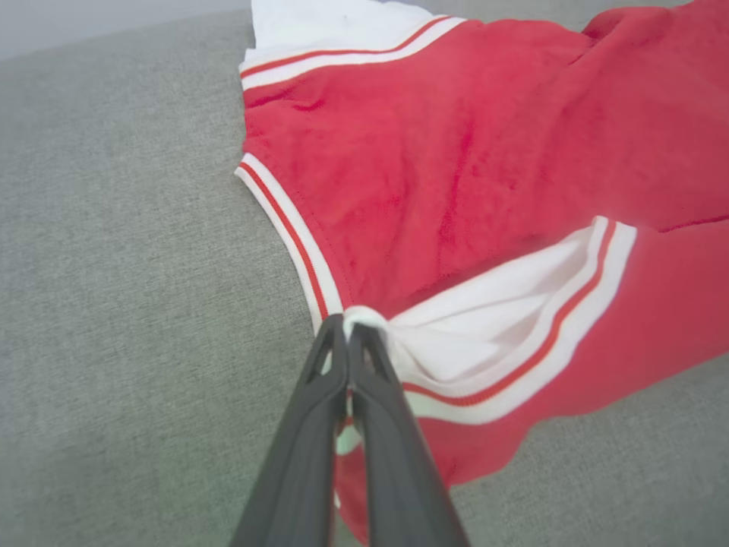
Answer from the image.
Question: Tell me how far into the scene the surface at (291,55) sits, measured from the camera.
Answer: 22.6 centimeters, roughly.

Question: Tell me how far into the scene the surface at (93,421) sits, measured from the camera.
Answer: 16.2 centimeters, roughly.

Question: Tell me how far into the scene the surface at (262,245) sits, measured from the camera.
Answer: 19.9 centimeters, roughly.

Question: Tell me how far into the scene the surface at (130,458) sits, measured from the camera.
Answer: 15.8 centimeters, roughly.

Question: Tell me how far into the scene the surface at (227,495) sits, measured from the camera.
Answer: 15.8 centimeters, roughly.

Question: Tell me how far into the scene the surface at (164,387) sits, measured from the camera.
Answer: 17.1 centimeters, roughly.

